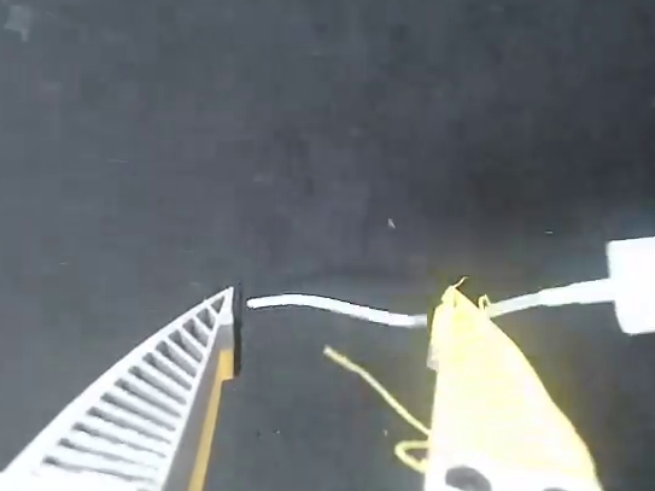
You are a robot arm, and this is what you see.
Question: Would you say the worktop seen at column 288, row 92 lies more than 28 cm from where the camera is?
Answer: Nope

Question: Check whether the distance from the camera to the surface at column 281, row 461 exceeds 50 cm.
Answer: Nope

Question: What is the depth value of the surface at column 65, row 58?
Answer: 21.4 cm

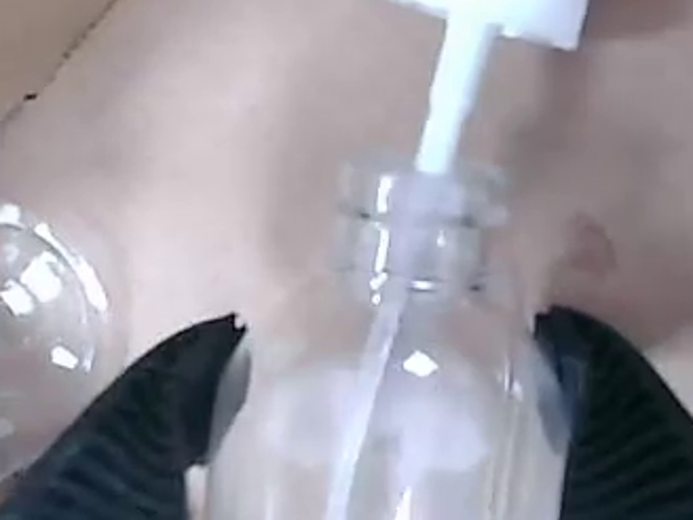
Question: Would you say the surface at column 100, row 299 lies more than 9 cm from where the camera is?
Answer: Yep

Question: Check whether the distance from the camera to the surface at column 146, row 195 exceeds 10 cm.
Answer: Yep

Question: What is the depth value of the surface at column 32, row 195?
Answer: 16.4 cm

